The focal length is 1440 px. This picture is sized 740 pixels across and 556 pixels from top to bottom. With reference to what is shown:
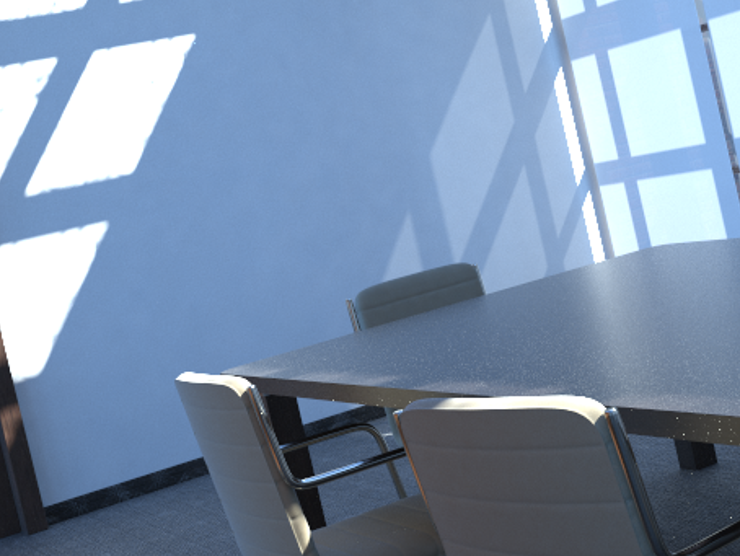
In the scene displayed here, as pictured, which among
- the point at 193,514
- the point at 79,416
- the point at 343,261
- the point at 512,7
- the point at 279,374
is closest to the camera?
the point at 279,374

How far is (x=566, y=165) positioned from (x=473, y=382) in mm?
5359

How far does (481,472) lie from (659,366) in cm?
67

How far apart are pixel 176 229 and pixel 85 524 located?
1.54 m

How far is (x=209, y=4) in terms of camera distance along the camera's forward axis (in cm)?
758

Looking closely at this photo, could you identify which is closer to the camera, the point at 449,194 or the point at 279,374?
the point at 279,374

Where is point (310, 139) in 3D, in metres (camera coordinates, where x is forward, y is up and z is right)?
(7.81, 0.75, -0.32)

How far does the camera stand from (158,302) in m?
7.43

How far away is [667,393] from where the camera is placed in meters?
2.64

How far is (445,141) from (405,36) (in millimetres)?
631

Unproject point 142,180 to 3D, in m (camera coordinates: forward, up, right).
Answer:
(7.41, 0.50, -1.15)

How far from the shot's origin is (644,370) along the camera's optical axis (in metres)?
2.92

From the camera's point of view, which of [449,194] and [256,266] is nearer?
[256,266]

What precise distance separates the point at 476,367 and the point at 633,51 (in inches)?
187

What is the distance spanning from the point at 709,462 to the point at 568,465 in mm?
3166

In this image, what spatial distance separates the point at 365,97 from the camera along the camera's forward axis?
7.95 meters

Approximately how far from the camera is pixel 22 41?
23.5 ft

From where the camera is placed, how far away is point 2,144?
7.12 metres

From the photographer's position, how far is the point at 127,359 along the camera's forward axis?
7.35 m

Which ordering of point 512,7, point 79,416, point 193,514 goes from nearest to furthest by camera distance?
point 193,514, point 79,416, point 512,7

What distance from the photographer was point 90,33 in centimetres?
731

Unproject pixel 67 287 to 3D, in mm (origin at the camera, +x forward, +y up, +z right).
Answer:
(7235, -44, -1489)

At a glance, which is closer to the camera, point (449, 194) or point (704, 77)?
point (704, 77)
